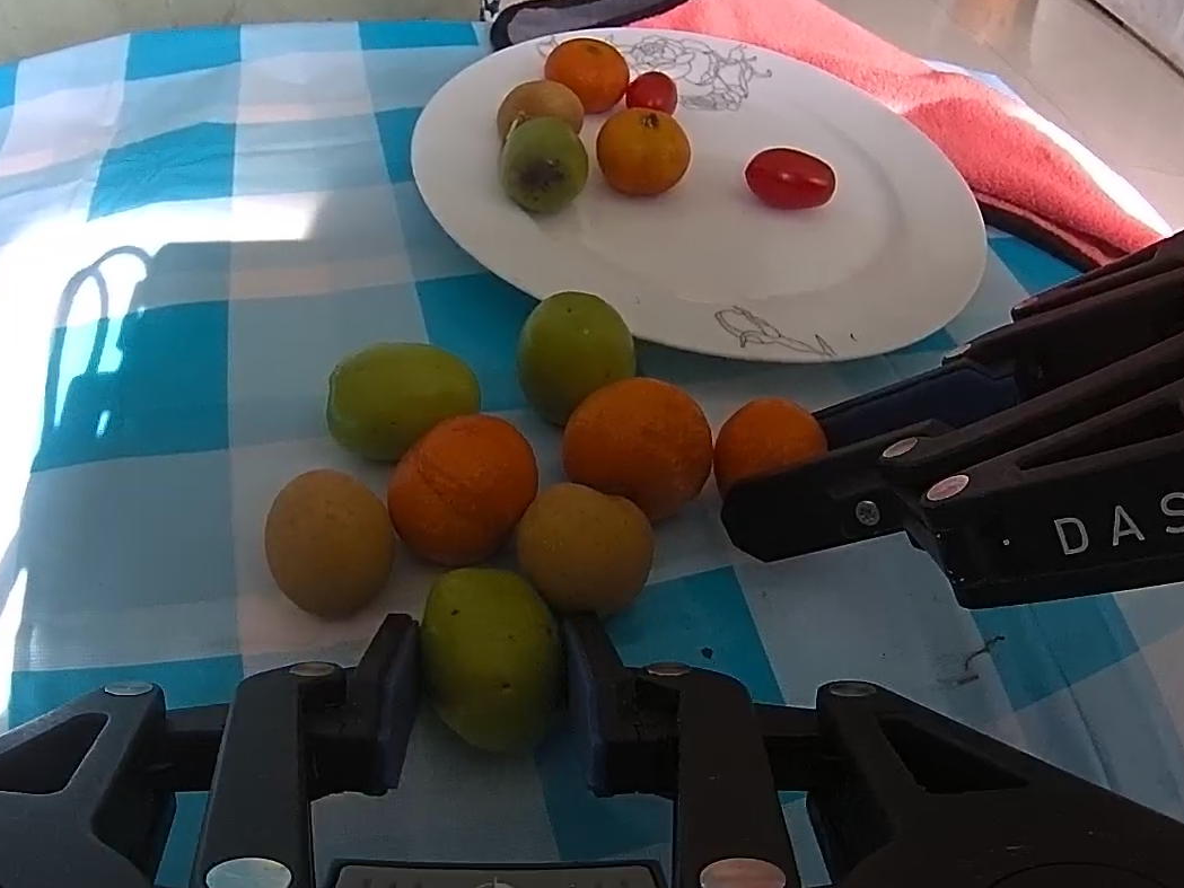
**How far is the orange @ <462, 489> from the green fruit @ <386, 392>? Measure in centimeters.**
Around 3.3 centimeters

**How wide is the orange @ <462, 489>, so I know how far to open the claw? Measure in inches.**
Around 1.1 inches

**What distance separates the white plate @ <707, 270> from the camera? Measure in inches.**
Around 9.8 inches

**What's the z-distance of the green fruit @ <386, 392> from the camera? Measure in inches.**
Around 7.4 inches

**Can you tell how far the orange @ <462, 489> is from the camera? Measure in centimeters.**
Around 17.0 centimeters

